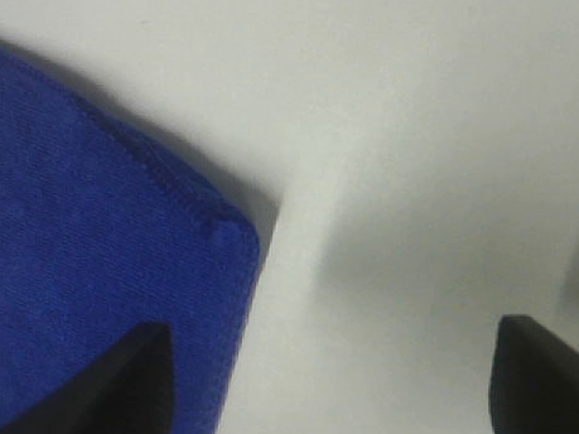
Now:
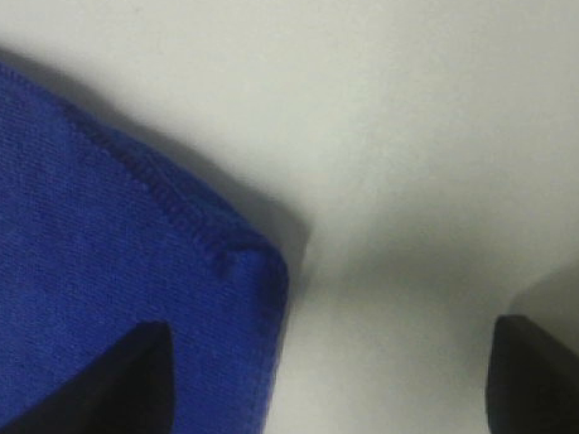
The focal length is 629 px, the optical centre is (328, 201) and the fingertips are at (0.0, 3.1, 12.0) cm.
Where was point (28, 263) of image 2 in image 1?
[26, 233]
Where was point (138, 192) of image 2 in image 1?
[136, 172]
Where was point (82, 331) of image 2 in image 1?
[71, 294]
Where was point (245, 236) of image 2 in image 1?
[226, 209]
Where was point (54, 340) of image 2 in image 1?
[44, 303]
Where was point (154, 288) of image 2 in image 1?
[141, 257]
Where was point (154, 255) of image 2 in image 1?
[143, 228]
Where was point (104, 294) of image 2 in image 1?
[94, 261]
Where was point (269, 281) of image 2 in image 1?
[245, 249]
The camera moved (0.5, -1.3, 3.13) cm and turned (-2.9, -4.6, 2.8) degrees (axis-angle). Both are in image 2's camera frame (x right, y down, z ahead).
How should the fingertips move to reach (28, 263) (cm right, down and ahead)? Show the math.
Same point in image 1: (26, 233)
Lens distortion: small
Corrected for the turn = (26, 233) rotated by (2.9, 4.6, -2.8) degrees = (87, 214)
Shift in x = 87 − 28 = 59 px
Pixels from centre = 87 − 328 = -241 px
Depth = (focal length × move right − pixels from centre × move ahead) ÷ shift = (629 × 0.5 − (-241) × 3.13) ÷ 59 = (314.5 − (-754.33)) ÷ 59 = 1068.83 ÷ 59 = 18.1 cm
Right of the camera = (x − centre x) × depth ÷ focal length = (28 − 328) × 18.1 ÷ 629 = -8.6 cm
Down from the camera = (y − centre y) × depth ÷ focal length = (263 − 201) × 18.1 ÷ 629 = 1.8 cm
Offset = (right, down, depth) − fingertips = (-8.6, 1.8, 18.1) − (0.0, 3.1, 12.0) = (-8.6, -1.3, 6.1) cm
Between the fingers? no
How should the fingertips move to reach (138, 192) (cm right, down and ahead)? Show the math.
Same point in image 1: (136, 172)
Lens distortion: small
Corrected for the turn = (136, 172) rotated by (2.9, 4.6, -2.8) degrees = (188, 149)
Shift in x = 188 − 138 = 50 px
Pixels from centre = 188 − 328 = -140 px
Depth = (focal length × move right − pixels from centre × move ahead) ÷ shift = (629 × 0.5 − (-140) × 3.13) ÷ 50 = (314.5 − (-438.2)) ÷ 50 = 752.7 ÷ 50 = 15.1 cm
Right of the camera = (x − centre x) × depth ÷ focal length = (138 − 328) × 15.1 ÷ 629 = -4.6 cm
Down from the camera = (y − centre y) × depth ÷ focal length = (192 − 201) × 15.1 ÷ 629 = -0.2 cm
Offset = (right, down, depth) − fingertips = (-4.6, -0.2, 15.1) − (0.0, 3.1, 12.0) = (-4.6, -3.3, 3.1) cm
Between the fingers? no
